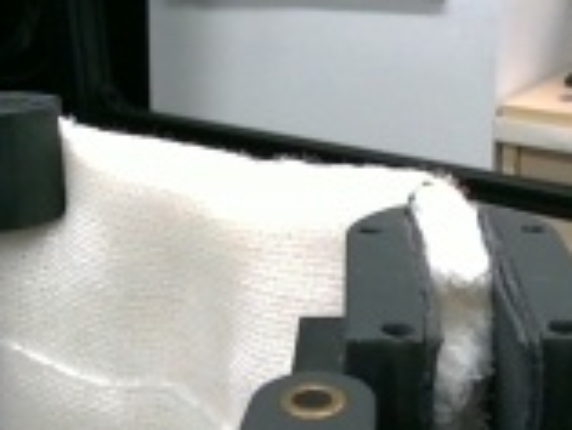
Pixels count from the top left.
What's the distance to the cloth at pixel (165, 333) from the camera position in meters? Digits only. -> 0.163
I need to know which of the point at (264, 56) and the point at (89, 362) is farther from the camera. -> point at (264, 56)
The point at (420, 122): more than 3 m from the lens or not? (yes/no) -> no
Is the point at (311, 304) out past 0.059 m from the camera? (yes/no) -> yes
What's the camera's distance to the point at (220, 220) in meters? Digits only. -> 0.153
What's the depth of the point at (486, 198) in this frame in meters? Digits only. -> 1.040
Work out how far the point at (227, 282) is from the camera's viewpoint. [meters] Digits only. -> 0.152
